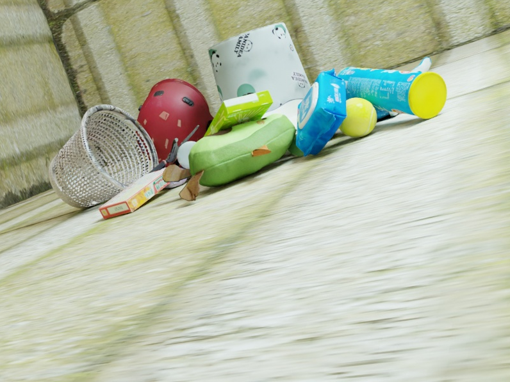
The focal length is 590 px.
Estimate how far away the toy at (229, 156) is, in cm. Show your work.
Edges: (164, 180), (291, 123)
Real size parallel to the image plane ≈ 23.3 cm
Size in pixels = √((291 - 164)² + (180 - 123)²) = 139 px
Distance = focal length × real size / size in pixels = 590 × 23.3 / 139 = 98.9 cm
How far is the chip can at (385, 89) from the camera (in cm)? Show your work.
Edges: (345, 90), (447, 95)
Real size parallel to the image plane ≈ 16.9 cm
Size in pixels = √((447 - 345)² + (95 - 90)²) = 102 px
Distance = focal length × real size / size in pixels = 590 × 16.9 / 102 = 97.8 cm
